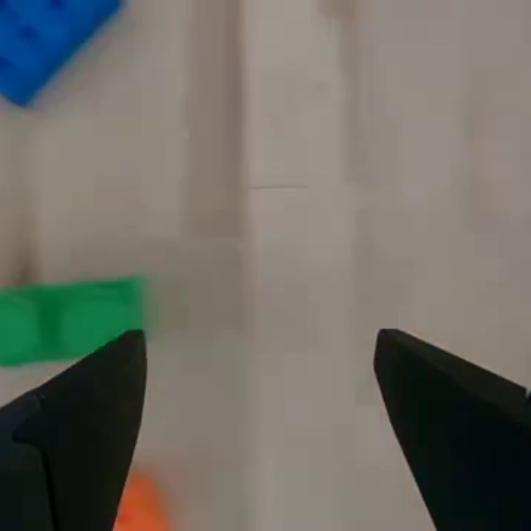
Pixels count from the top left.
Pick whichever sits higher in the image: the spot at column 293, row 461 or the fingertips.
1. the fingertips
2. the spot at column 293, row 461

1

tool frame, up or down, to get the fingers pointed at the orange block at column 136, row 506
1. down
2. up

1

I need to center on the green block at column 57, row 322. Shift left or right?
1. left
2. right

1

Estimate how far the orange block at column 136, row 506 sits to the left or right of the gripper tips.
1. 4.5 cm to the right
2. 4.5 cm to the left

2

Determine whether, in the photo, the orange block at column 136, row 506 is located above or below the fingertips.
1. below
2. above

1

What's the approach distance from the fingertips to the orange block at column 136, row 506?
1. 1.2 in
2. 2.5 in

2

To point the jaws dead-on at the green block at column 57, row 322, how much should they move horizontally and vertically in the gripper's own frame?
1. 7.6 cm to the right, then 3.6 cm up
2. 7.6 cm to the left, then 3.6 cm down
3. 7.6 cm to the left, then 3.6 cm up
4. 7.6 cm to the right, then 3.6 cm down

2

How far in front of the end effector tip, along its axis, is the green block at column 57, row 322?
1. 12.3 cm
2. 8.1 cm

2

